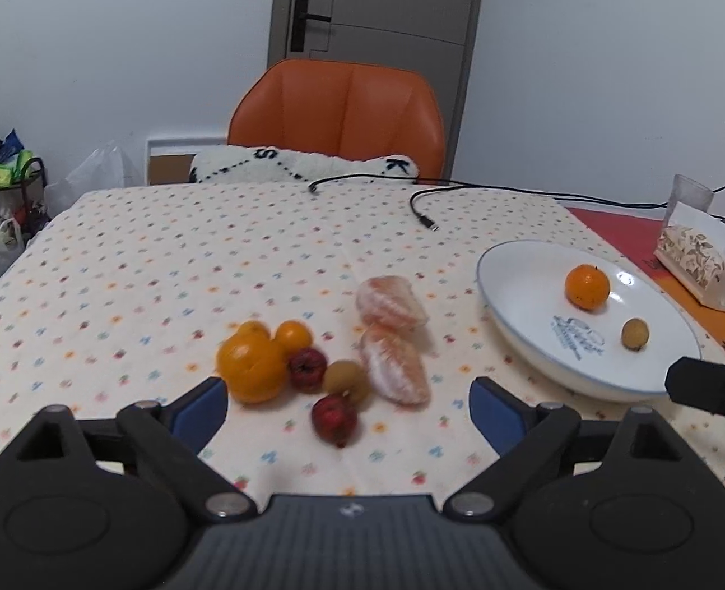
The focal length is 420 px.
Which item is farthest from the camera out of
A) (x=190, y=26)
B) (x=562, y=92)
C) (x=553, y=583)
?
(x=190, y=26)

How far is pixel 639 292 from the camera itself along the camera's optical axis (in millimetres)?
338

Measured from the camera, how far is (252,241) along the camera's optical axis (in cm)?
39.0

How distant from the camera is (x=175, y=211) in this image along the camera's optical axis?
0.428 meters

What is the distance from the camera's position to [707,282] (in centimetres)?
39.3

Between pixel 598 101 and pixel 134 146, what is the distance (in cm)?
172.7

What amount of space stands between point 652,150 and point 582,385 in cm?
97.9

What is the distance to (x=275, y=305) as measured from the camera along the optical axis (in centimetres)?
30.8

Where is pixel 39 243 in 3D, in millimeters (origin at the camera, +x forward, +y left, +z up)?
(333, 333, 51)

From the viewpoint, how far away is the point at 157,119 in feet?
4.753

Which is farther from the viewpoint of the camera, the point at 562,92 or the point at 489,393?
the point at 562,92

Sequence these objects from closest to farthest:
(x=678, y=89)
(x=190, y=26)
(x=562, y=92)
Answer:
(x=678, y=89) → (x=562, y=92) → (x=190, y=26)

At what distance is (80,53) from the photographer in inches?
46.48

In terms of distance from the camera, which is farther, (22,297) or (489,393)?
(22,297)

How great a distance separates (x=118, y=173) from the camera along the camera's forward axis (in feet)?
4.294

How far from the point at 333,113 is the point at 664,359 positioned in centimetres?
83.5

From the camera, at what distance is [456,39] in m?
1.566

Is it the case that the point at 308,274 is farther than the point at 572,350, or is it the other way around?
the point at 308,274

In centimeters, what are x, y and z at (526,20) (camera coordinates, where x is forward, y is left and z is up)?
(122.0, -62.3, 101.5)

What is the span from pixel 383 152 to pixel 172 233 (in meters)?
0.616

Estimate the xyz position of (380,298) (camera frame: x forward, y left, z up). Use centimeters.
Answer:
(27.0, -1.1, -0.2)

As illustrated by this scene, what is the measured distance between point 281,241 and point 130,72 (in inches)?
58.82

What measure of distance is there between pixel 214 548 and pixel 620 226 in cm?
74.3
